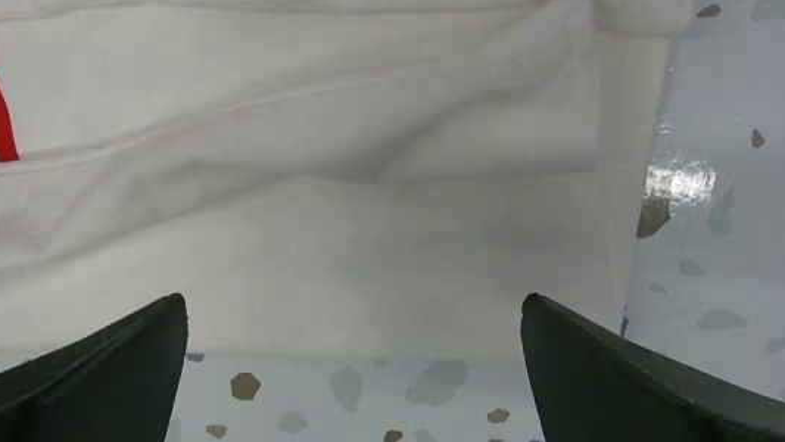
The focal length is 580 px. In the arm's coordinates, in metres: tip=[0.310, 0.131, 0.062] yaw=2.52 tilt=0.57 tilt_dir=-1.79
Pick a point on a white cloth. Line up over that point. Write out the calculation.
White cloth: at (357, 183)
Going straight down, the gripper lands at: (391, 240)
Error right in the image ≈ -0.011 m
Error up in the image ≈ 0.019 m
Image right, in the arm's axes = (cos(yaw), sin(yaw)) = (cos(2.52), sin(2.52)) = (-0.813, 0.582)
Image up, in the arm's axes = (-sin(yaw), cos(yaw)) = (-0.582, -0.813)
Move = error right * image right + error up * image up = -0.011 * (-0.813, 0.582) + 0.019 * (-0.582, -0.813) = (-0.002, -0.022) m
New position = tip + move = (0.310, 0.131) + (-0.002, -0.022) = (0.308, 0.109) m
Distance to move = sqrt((-0.002)^2 + (-0.022)^2) = 0.022 m
Already lined up (within 0.02 m)? 0.022 >= 0.02, so no
